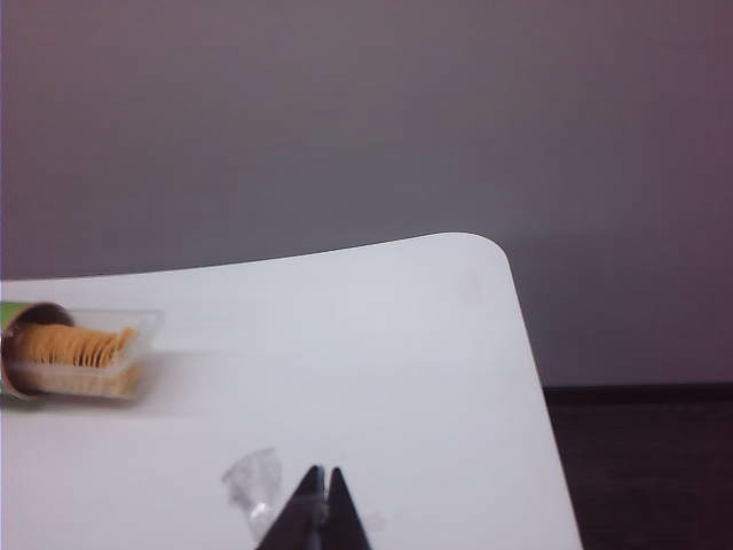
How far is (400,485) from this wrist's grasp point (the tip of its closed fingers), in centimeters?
22.6

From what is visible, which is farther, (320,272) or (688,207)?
(688,207)

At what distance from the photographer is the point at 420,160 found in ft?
2.612

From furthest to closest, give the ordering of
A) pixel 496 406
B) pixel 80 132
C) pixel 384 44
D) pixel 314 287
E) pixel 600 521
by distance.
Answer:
pixel 600 521 > pixel 80 132 > pixel 384 44 > pixel 314 287 > pixel 496 406

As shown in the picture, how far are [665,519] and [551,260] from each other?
0.568 metres

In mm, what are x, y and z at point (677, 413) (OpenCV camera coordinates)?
(681, 313, 1172)

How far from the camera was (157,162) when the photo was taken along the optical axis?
32.52 inches

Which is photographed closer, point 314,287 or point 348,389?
point 348,389

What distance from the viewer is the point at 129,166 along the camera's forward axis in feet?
2.740

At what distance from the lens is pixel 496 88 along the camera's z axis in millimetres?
720

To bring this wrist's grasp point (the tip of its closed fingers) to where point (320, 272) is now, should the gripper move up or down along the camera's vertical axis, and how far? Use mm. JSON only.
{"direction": "up", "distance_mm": 38}

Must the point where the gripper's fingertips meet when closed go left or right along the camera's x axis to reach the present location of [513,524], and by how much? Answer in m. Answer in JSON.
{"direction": "right", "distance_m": 0.084}

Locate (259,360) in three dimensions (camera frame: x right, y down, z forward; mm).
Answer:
(-87, 66, 397)

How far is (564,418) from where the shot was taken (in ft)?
3.899

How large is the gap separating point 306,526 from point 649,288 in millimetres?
982

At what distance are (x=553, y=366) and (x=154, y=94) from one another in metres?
0.878

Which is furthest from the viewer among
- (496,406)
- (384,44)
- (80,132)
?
(80,132)

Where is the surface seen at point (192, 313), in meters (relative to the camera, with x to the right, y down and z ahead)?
(-0.155, 0.035, 0.451)

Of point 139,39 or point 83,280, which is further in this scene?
point 139,39

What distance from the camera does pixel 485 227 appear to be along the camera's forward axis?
2.840ft

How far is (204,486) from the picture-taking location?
1.047ft

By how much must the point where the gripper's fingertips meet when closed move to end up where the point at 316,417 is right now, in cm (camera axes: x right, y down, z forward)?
(-2.9, 5.9, 25.3)

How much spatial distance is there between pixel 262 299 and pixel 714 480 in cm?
106.2

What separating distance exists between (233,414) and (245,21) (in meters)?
0.541

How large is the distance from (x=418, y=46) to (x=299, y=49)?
0.160 meters

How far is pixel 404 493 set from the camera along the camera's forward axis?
299 mm

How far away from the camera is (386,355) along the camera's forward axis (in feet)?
1.259
